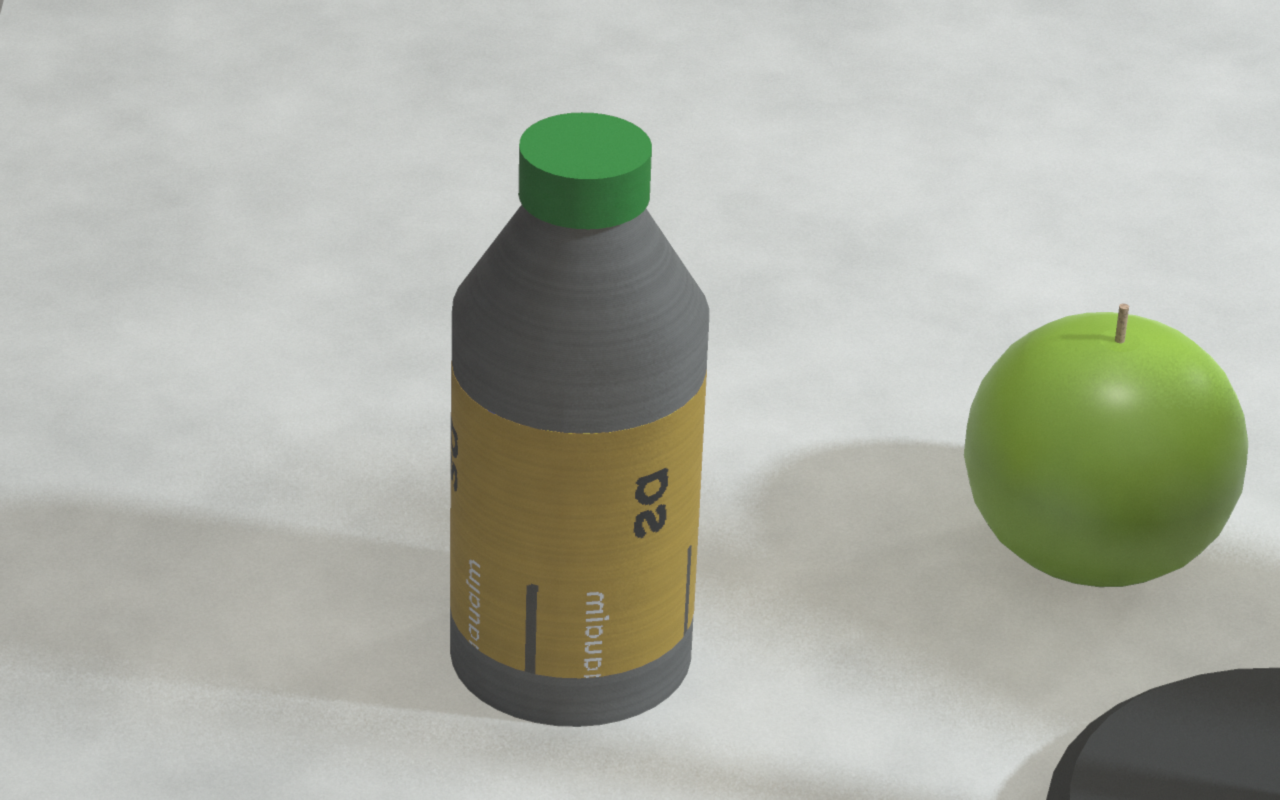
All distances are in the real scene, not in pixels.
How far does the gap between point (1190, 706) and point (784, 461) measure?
153 millimetres

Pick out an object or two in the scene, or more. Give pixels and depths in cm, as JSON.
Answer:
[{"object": "bottle", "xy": [576, 440], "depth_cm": 81.2}]

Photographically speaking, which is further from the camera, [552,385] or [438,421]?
[438,421]

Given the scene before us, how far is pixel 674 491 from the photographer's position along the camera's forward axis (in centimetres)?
83.4

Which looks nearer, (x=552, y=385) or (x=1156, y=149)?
(x=552, y=385)

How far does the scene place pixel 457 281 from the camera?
1024mm

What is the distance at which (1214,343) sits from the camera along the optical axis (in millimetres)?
1010

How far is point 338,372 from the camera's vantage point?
3.225 feet

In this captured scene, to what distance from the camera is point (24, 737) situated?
84.9cm

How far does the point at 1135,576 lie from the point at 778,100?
0.277 meters

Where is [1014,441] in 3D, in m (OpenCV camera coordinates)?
(0.093, 0.010, 0.882)

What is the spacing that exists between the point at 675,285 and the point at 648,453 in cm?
3.9

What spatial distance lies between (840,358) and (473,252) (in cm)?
11.6

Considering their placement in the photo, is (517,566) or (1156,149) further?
(1156,149)

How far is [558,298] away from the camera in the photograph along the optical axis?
80.3cm

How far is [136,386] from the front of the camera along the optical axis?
0.974 metres

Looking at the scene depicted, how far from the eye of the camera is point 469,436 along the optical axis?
2.716 feet

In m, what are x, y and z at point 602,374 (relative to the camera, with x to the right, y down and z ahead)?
(-0.008, -0.006, 0.804)
